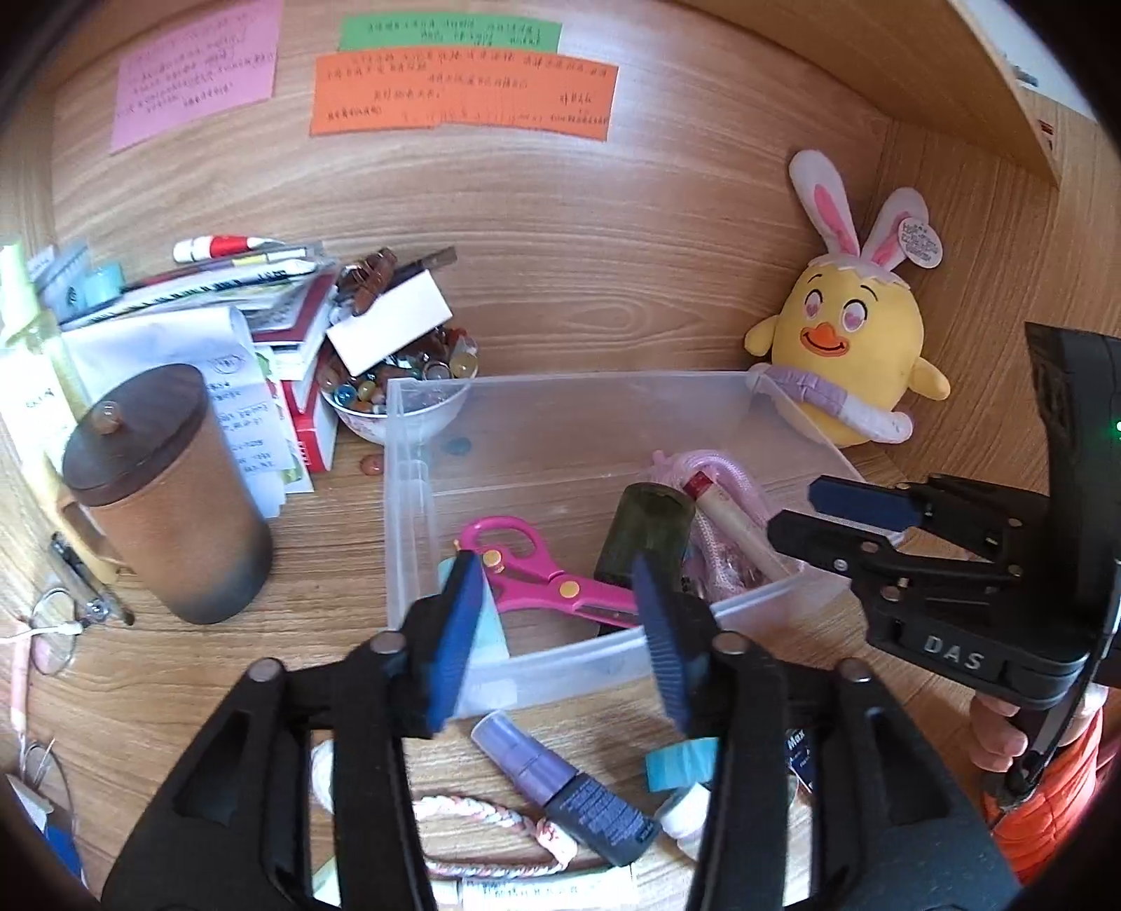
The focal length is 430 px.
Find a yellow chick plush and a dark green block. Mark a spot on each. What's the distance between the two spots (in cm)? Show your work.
Yellow chick plush: pixel (848, 351), depth ≈ 28.9 cm
Dark green block: pixel (649, 533), depth ≈ 20.4 cm
Difference in the image plane ≈ 22.9 cm
Depth difference = 28.9 − 20.4 = 8.5 cm
Straight-line distance = √(difference in the image plane² + depth difference²) = √(22.9² + 8.5²) = 24.4 cm
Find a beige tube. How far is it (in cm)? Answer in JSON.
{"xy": [736, 523], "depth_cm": 21.0}
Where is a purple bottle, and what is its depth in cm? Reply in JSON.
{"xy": [561, 792], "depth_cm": 12.7}
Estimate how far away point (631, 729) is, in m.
0.170
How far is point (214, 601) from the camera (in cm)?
15.5
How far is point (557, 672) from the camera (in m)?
0.135
